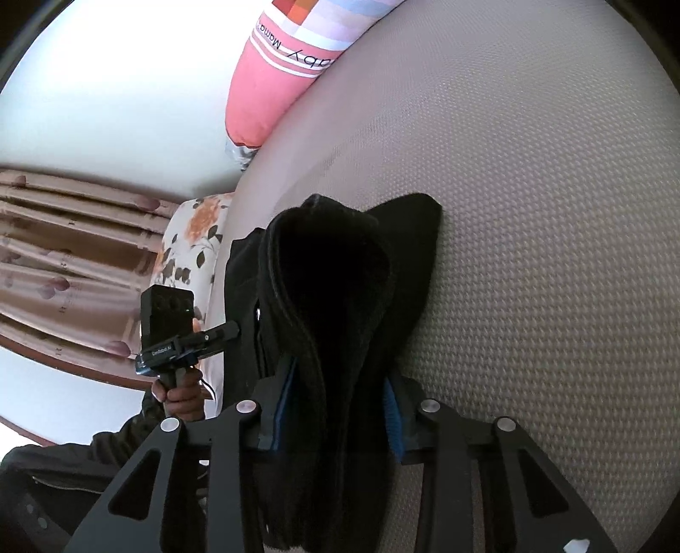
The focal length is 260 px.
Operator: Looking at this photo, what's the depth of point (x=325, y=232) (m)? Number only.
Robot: 0.096
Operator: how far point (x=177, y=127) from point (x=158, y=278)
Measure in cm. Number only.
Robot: 53.3
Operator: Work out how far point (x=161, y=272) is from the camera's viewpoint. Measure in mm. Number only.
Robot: 799
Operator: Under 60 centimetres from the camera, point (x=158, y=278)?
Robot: Nope.
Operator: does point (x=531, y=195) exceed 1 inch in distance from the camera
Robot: Yep.
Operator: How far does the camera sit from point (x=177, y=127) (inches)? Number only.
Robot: 22.6
